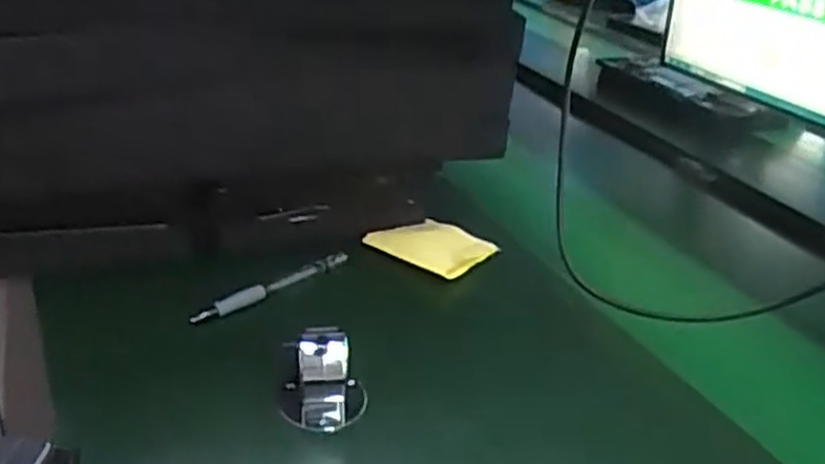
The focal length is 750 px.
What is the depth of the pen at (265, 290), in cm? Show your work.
Edges: (188, 321), (348, 255)
Physical size across the view ≈ 13.2 cm
Size in the image = √((348 − 188)² + (321 − 255)²) = 173 px
Distance = focal length × physical size / size in the image = 750 × 13.2 / 173 = 57.2 cm
